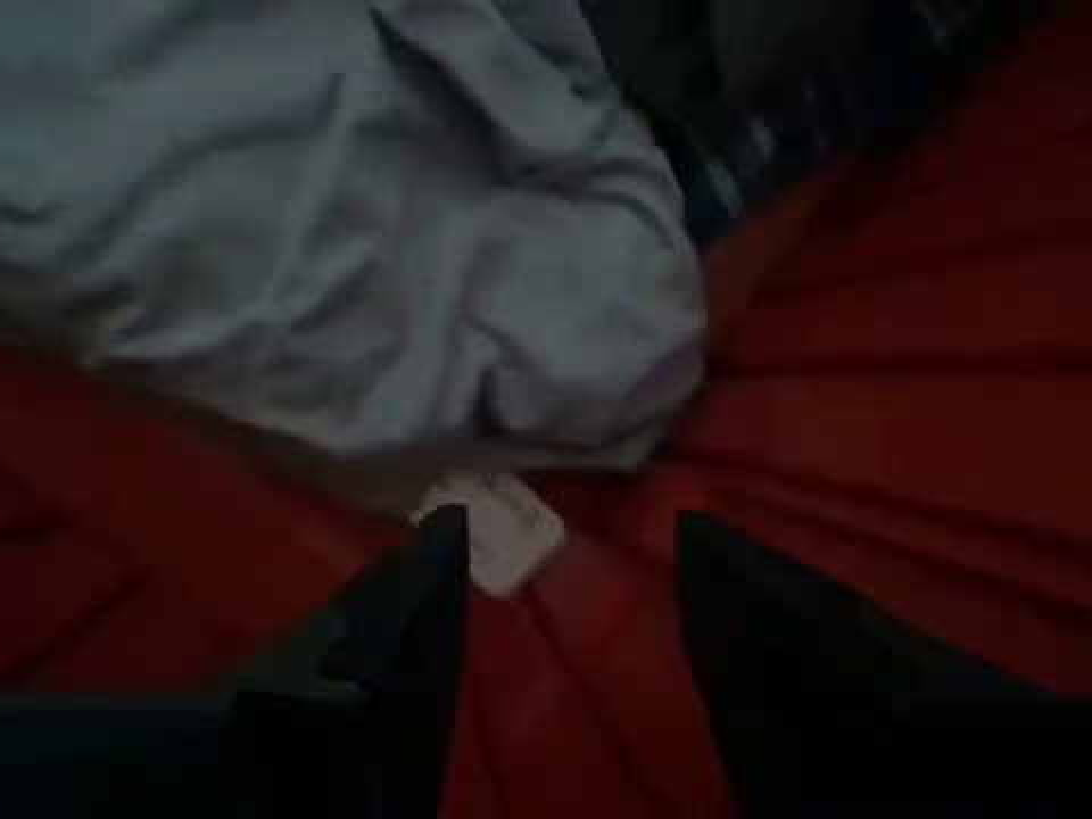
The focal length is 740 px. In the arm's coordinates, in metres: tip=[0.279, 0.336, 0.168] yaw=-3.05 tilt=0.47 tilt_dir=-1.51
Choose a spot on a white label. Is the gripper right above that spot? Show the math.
White label: pixel (513, 526)
Where the gripper would land: (542, 522)
Error right in the picture ~ -0.010 m
Error up in the picture ~ -0.001 m
Picture right, in the arm's axes = (cos(yaw), sin(yaw)) = (cos(-3.05), sin(-3.05)) = (-0.996, -0.091)
Picture up, in the arm's axes = (-sin(yaw), cos(yaw)) = (0.091, -0.996)
Move = error right * picture right + error up * picture up = -0.010 * (-0.996, -0.091) + (-0.001) * (0.091, -0.996) = (0.010, 0.002) m
Target = tip + move = (0.279, 0.336) + (0.010, 0.002) = (0.289, 0.338) m
Distance to move = sqrt(0.010**2 + 0.002**2) = 0.010 m
Lined up (within 0.02 m)? 0.010 < 0.02, so yes
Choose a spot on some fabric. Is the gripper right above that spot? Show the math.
Fabric: pixel (315, 208)
Where the gripper would land: (542, 522)
Error right in the picture ~ -0.060 m
Error up in the picture ~ 0.079 m
Picture right, in the arm's axes = (cos(yaw), sin(yaw)) = (cos(-3.05), sin(-3.05)) = (-0.996, -0.091)
Picture up, in the arm's axes = (-sin(yaw), cos(yaw)) = (0.091, -0.996)
Move = error right * picture right + error up * picture up = -0.060 * (-0.996, -0.091) + 0.079 * (0.091, -0.996) = (0.067, -0.073) m
Target = tip + move = (0.279, 0.336) + (0.067, -0.073) = (0.346, 0.263) m
Distance to move = sqrt(0.067**2 + (-0.073)**2) = 0.099 m
Lined up (within 0.02 m)? 0.099 >= 0.02, so no
